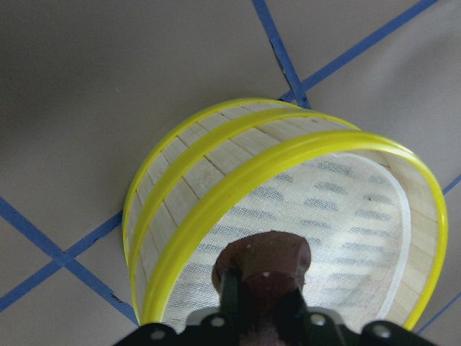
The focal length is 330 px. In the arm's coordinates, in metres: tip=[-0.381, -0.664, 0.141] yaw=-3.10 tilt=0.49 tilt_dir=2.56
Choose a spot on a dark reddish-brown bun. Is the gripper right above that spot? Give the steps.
Dark reddish-brown bun: at (265, 261)
Going straight down, the gripper lands at: (217, 235)
Gap right in the image ≈ -0.001 m
Gap up in the image ≈ 0.023 m, after correcting for the viewing angle (in raw pixels, the point is below the landing spot)
Image right, in the arm's axes = (cos(yaw), sin(yaw)) = (cos(-3.10), sin(-3.10)) = (-0.999, -0.042)
Image up, in the arm's axes = (-sin(yaw), cos(yaw)) = (0.042, -0.999)
Move = gap right × image right + gap up × image up = -0.001 × (-0.999, -0.042) + 0.023 × (0.042, -0.999) = (0.002, -0.023) m
Goal = tip + move = (-0.381, -0.664) + (0.002, -0.023) = (-0.379, -0.687) m
Length of the move = √(0.002² + (-0.023)²) = 0.023 m
Lined up (within 0.02 m)? 0.023 ≥ 0.02, so no
